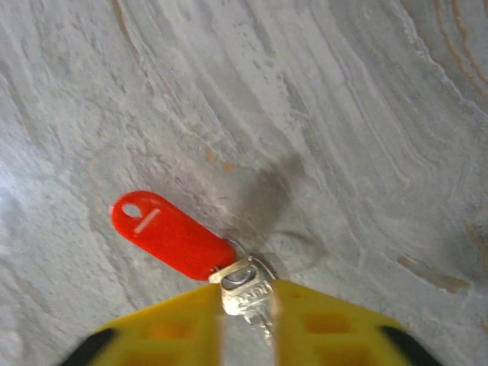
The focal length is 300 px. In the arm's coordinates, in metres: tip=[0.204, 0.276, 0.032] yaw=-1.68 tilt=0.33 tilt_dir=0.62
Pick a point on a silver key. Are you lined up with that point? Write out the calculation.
Silver key: pixel (248, 293)
Spot straight below the gripper: (259, 268)
Error right in the image ~ -0.005 m
Error up in the image ~ -0.012 m
Image right, in the arm's axes = (cos(yaw), sin(yaw)) = (cos(-1.68), sin(-1.68)) = (-0.109, -0.994)
Image up, in the arm's axes = (-sin(yaw), cos(yaw)) = (0.994, -0.109)
Move = error right * image right + error up * image up = -0.005 * (-0.109, -0.994) + (-0.012) * (0.994, -0.109) = (-0.011, 0.006) m
Goal = tip + move = (0.204, 0.276) + (-0.011, 0.006) = (0.193, 0.282) m
Length of the move = sqrt((-0.011)**2 + 0.006**2) = 0.013 m
Lined up (within 0.02 m)? 0.013 < 0.02, so yes
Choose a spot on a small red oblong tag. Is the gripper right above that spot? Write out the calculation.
Small red oblong tag: pixel (171, 235)
Spot straight below the gripper: (259, 268)
Error right in the image ~ -0.028 m
Error up in the image ~ 0.016 m
Image right, in the arm's axes = (cos(yaw), sin(yaw)) = (cos(-1.68), sin(-1.68)) = (-0.109, -0.994)
Image up, in the arm's axes = (-sin(yaw), cos(yaw)) = (0.994, -0.109)
Move = error right * image right + error up * image up = -0.028 * (-0.109, -0.994) + 0.016 * (0.994, -0.109) = (0.019, 0.026) m
Goal = tip + move = (0.204, 0.276) + (0.019, 0.026) = (0.223, 0.302) m
Length of the move = sqrt(0.019**2 + 0.026**2) = 0.032 m
Lined up (within 0.02 m)? 0.032 >= 0.02, so no
